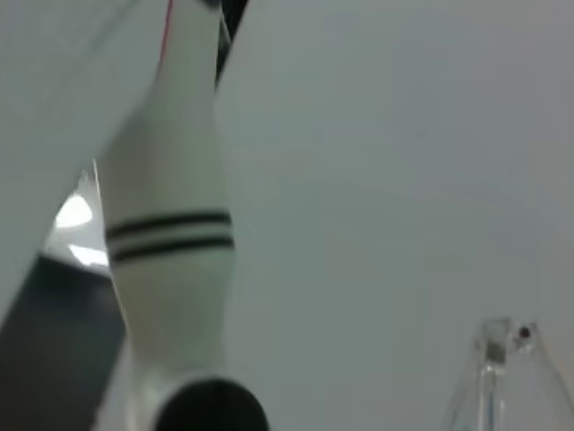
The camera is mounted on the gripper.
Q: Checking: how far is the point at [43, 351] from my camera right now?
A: 5298 mm
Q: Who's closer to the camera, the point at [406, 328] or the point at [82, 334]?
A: the point at [406, 328]
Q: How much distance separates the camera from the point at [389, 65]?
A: 811 mm
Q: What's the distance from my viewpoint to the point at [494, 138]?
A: 789 mm
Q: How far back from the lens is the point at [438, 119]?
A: 796 mm
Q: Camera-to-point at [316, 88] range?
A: 809 mm
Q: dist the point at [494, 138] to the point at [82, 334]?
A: 4729 mm
